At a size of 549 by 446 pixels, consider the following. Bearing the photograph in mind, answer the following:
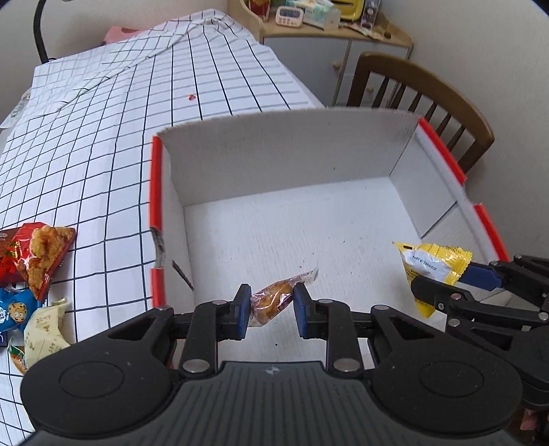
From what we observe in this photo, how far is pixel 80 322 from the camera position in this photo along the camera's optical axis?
20.7 cm

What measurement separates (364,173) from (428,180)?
0.287 feet

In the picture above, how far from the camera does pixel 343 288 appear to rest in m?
0.251

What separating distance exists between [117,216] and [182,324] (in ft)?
0.803

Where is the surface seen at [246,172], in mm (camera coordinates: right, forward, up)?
(-27, 264, 59)

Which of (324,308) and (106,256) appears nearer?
(324,308)

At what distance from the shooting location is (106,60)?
491 mm

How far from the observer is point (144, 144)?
338 millimetres

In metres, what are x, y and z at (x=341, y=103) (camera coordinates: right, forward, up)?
(0.257, 0.850, 0.463)

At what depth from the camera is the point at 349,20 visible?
0.685m

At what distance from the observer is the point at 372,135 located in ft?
0.842

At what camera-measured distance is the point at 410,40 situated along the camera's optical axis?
26.31 inches

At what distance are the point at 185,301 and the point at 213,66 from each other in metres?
0.502

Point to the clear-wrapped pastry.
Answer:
(275, 302)

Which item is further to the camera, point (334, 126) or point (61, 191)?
point (61, 191)

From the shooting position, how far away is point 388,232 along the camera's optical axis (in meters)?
0.288

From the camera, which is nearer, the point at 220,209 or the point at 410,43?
the point at 220,209

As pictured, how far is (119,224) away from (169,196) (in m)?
0.116
